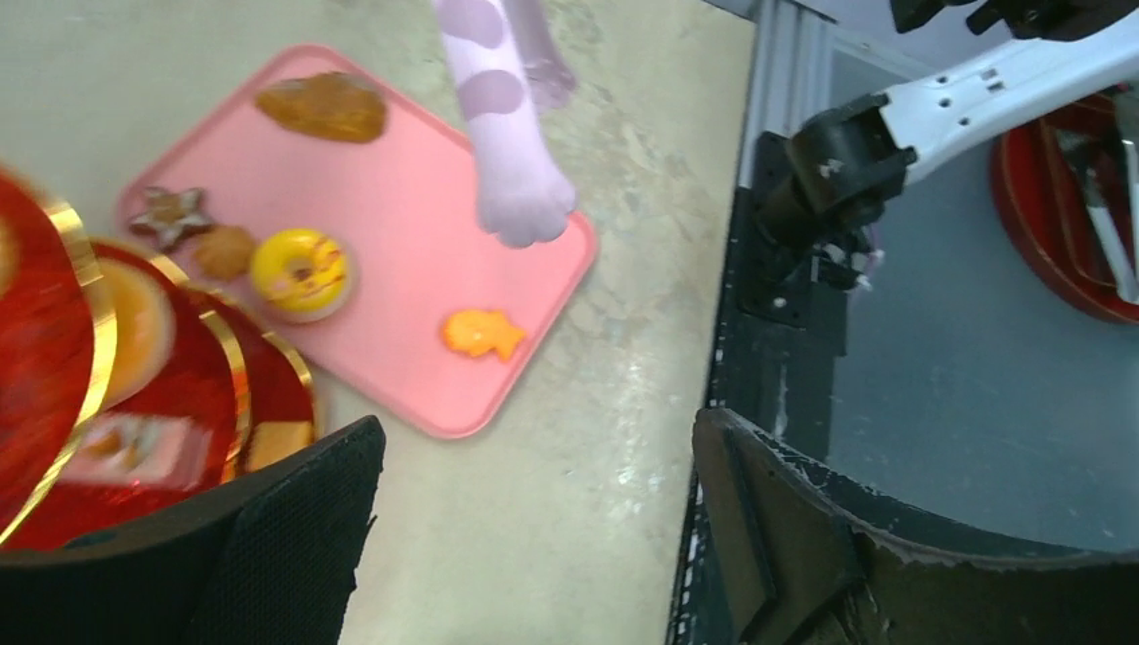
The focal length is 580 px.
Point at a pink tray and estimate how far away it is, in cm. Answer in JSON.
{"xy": [386, 191], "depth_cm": 46.3}
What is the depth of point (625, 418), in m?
0.461
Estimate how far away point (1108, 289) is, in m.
0.609
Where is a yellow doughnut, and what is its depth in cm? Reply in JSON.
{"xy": [298, 268], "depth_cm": 40.1}
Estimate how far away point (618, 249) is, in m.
0.505
